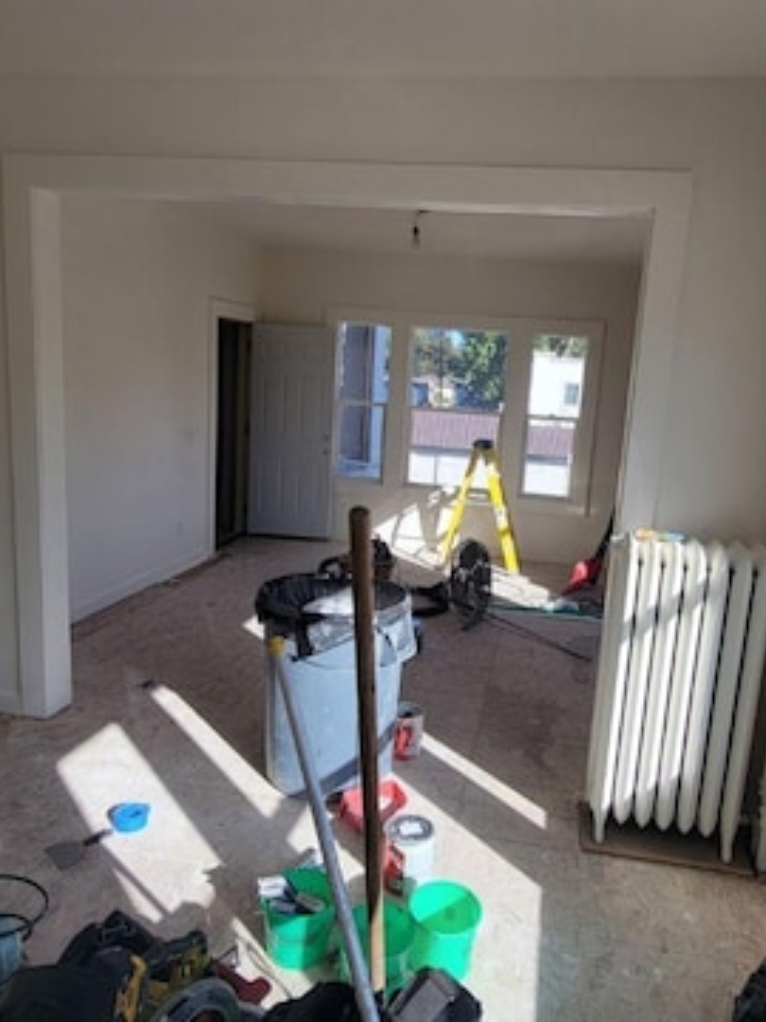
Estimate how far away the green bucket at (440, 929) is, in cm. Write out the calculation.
Endpoints: (452, 879), (452, 976)
Real size: about 24.9 cm
Size in the image = 976 - 879 = 97 px
Focal length: about 730 px
Distance from the camera = focal length * real size / size in the image = 730 * 24.9 / 97 = 187.4 cm
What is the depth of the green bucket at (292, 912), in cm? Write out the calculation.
Endpoints: (297, 865), (297, 972)
Real size: about 27.3 cm
Size in the image = 972 - 865 = 107 px
Distance from the camera = focal length * real size / size in the image = 730 * 27.3 / 107 = 186.3 cm
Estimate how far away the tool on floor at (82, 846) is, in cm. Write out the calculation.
Endpoints: (45, 854), (113, 833)
Real size: about 22.3 cm
Size in the image = sqrt((113 - 45)^2 + (854 - 833)^2) = 71 px
Distance from the camera = focal length * real size / size in the image = 730 * 22.3 / 71 = 229.3 cm
